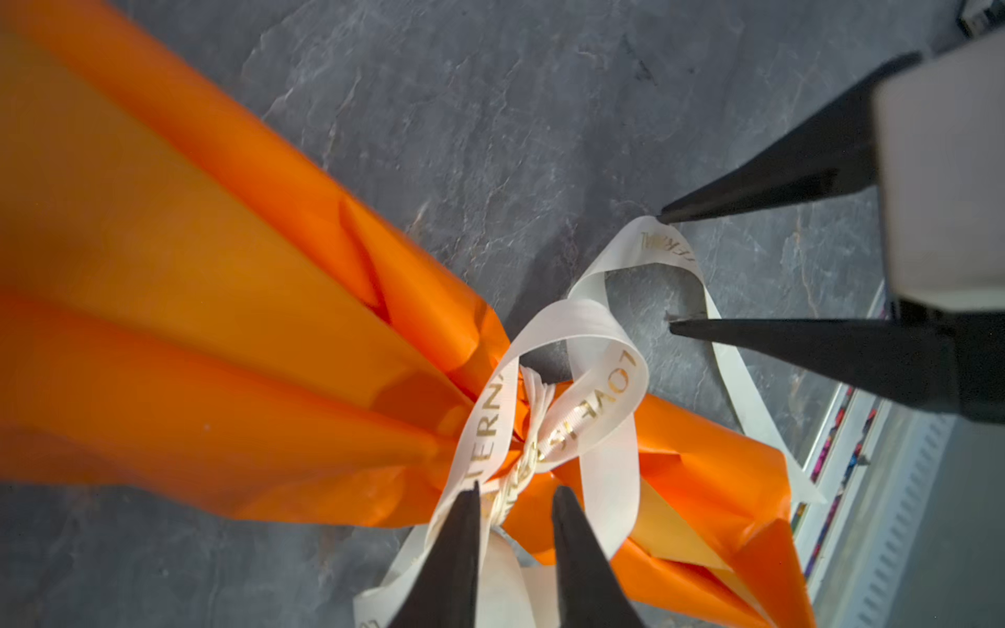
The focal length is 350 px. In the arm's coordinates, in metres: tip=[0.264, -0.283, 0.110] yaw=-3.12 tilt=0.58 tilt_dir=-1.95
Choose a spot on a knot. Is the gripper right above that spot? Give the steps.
Knot: pixel (518, 478)
Going straight down, the gripper lands at: (483, 472)
Gap right in the image ≈ 0.015 m
Gap up in the image ≈ -0.005 m
Image right, in the arm's axes = (cos(yaw), sin(yaw)) = (cos(-3.12), sin(-3.12)) = (-1.000, -0.022)
Image up, in the arm's axes = (-sin(yaw), cos(yaw)) = (0.022, -1.000)
Move = gap right × image right + gap up × image up = 0.015 × (-1.000, -0.022) + (-0.005) × (0.022, -1.000) = (-0.015, 0.005) m
Goal = tip + move = (0.264, -0.283) + (-0.015, 0.005) = (0.249, -0.278) m
Distance to move = √((-0.015)² + 0.005²) = 0.016 m
Lined up (within 0.02 m)? 0.016 < 0.02, so yes
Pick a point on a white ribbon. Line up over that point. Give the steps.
White ribbon: pixel (584, 426)
Going straight down, the gripper lands at: (483, 472)
Gap right in the image ≈ 0.041 m
Gap up in the image ≈ 0.011 m
Image right, in the arm's axes = (cos(yaw), sin(yaw)) = (cos(-3.12), sin(-3.12)) = (-1.000, -0.022)
Image up, in the arm's axes = (-sin(yaw), cos(yaw)) = (0.022, -1.000)
Move = gap right × image right + gap up × image up = 0.041 × (-1.000, -0.022) + 0.011 × (0.022, -1.000) = (-0.041, -0.012) m
Goal = tip + move = (0.264, -0.283) + (-0.041, -0.012) = (0.223, -0.295) m
Distance to move = √((-0.041)² + (-0.012)²) = 0.043 m
Lined up already (within 0.02 m)? 0.043 ≥ 0.02, so no
